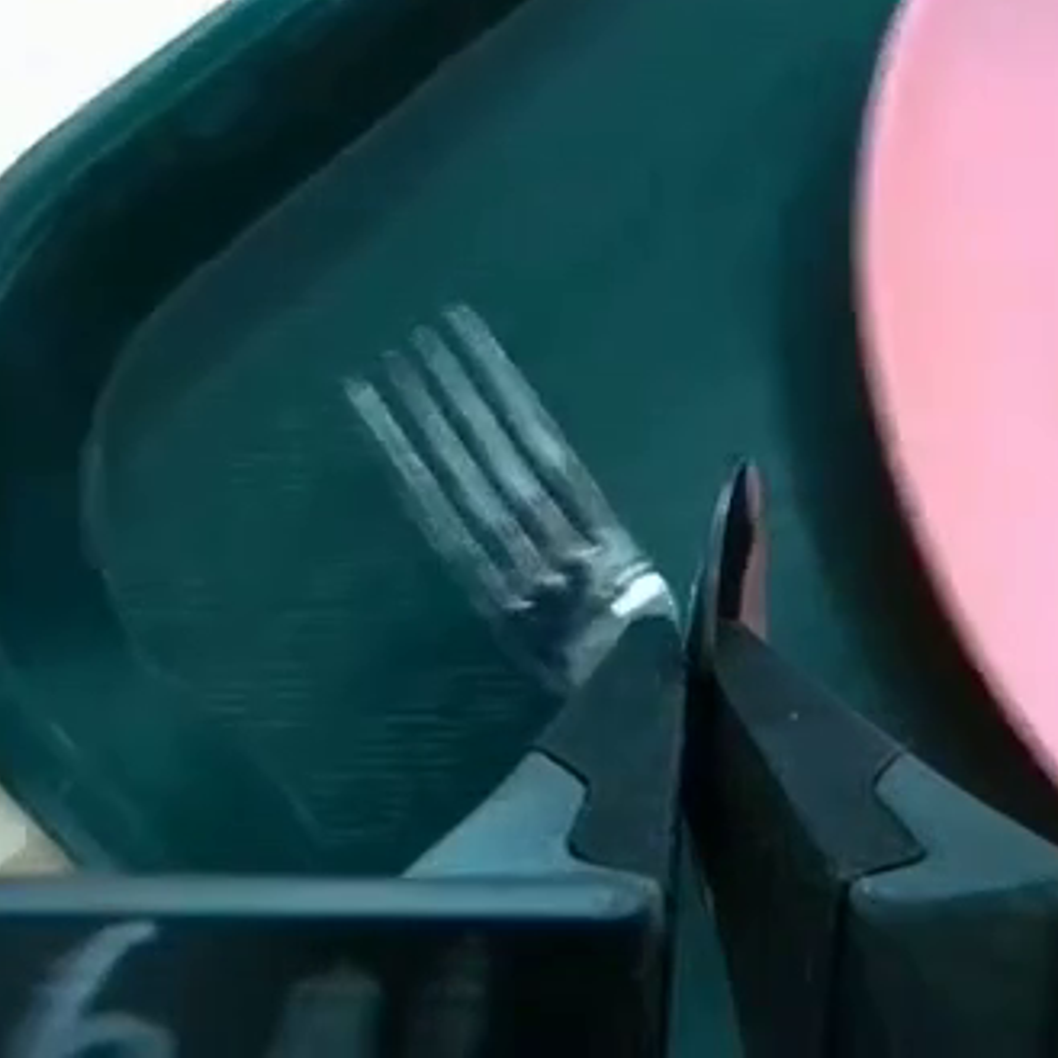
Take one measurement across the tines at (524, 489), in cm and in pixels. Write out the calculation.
Real size: about 2.9 cm
Opposite edges: (436, 550), (578, 454)
Size in pixels = sqrt((578 - 436)^2 + (550 - 454)^2) = 171 px
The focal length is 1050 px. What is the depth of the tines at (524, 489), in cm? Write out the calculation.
Depth = focal length * real size / size in pixels = 1050 * 2.9 / 171 = 17.8 cm
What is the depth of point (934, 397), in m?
0.169
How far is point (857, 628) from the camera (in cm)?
18.3
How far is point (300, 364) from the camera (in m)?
0.175
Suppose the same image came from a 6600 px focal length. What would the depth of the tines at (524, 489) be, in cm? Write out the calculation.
Depth = focal length * real size / size in pixels = 6600 * 2.9 / 171 = 111.9 cm
